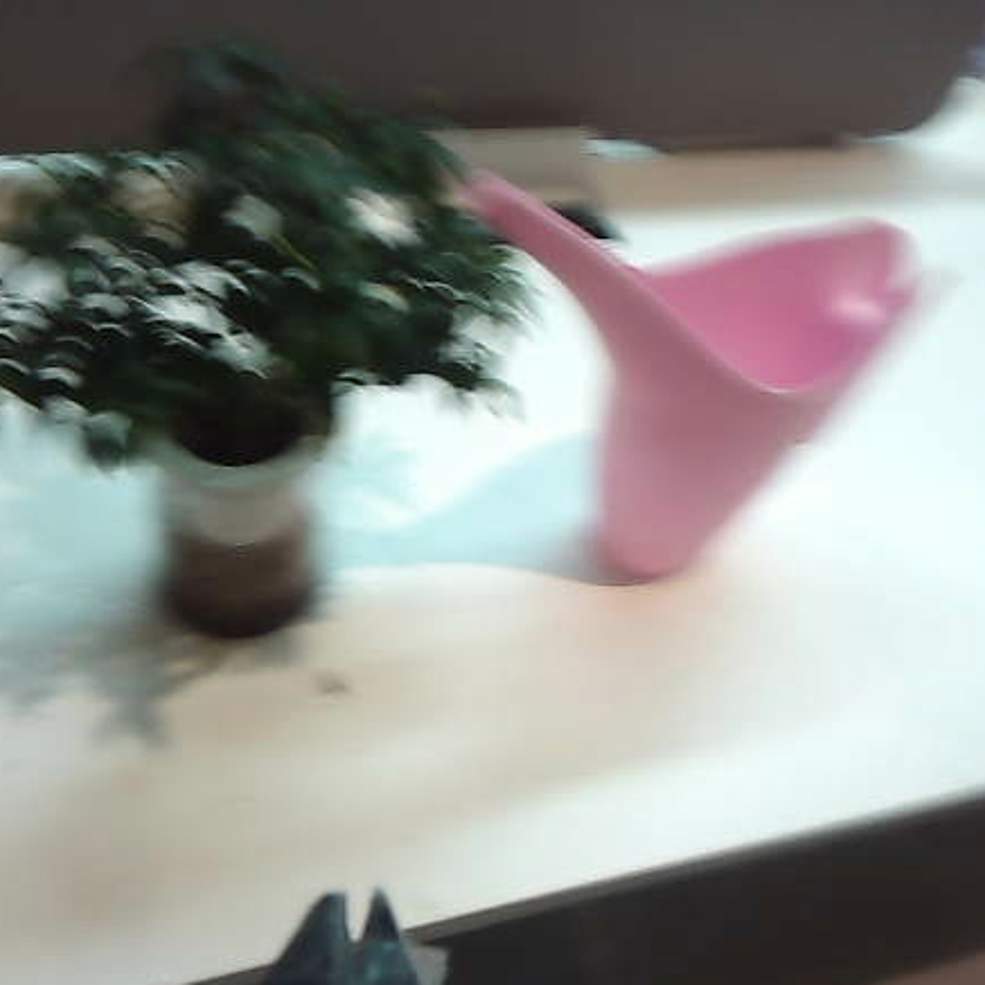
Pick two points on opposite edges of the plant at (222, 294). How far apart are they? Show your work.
True span ≈ 19.6 cm
Edges: (42, 410), (444, 152)
Span in pixels = sqrt((444 - 42)^2 + (410 - 152)^2) = 478 px
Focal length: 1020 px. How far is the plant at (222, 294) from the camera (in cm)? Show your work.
Depth = focal length * true span / span in pixels = 1020 * 19.6 / 478 = 41.8 cm
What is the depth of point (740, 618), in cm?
66.7
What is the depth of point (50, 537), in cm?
63.9
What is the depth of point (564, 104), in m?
0.971
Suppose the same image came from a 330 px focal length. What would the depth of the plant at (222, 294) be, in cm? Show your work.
Depth = focal length * true span / span in pixels = 330 * 19.6 / 478 = 13.5 cm
